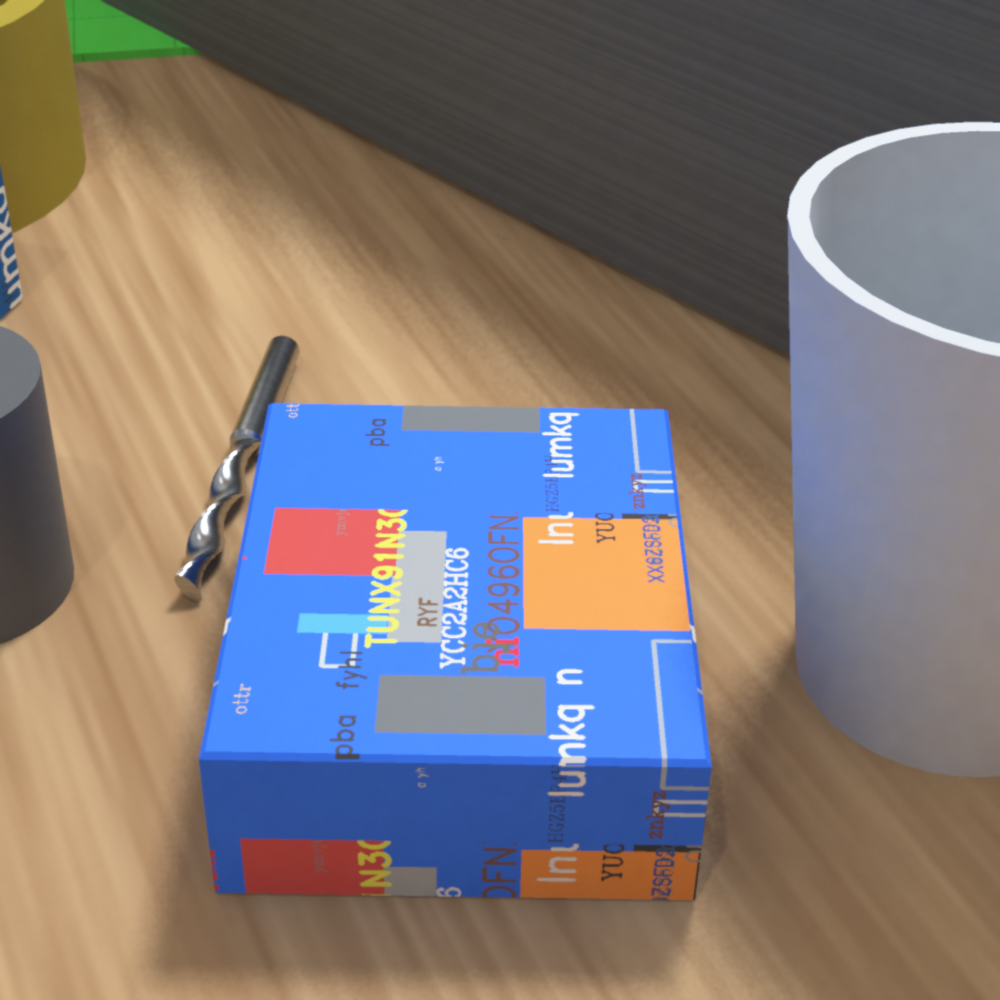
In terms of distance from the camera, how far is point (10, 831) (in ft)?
0.875

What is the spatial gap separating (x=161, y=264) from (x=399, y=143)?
0.074m

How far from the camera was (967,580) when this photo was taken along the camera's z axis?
0.250 meters

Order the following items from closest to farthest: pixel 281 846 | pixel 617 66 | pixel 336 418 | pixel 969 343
pixel 969 343, pixel 281 846, pixel 336 418, pixel 617 66

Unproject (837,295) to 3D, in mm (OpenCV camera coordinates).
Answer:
(45, -27, 236)

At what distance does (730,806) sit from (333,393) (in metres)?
0.132

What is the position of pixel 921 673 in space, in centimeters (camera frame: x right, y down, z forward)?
(6.3, 2.6, 26.5)

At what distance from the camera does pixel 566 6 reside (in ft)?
1.242

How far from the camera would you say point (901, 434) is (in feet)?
0.784

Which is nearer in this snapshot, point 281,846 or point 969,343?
point 969,343

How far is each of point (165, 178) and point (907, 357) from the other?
254mm

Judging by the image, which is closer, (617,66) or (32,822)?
(32,822)

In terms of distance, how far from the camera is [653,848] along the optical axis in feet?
0.822

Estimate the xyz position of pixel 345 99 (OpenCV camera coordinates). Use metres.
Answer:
(-0.039, -0.101, 0.451)

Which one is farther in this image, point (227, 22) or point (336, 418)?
point (227, 22)

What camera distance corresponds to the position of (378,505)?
285mm

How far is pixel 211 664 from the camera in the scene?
297 mm

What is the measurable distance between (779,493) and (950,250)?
0.069m

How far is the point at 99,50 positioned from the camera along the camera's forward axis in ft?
1.614

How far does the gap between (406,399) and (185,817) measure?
0.118m

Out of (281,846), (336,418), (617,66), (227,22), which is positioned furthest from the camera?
(227,22)

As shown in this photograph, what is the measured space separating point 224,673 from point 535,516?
0.058 metres

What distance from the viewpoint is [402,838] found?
250mm
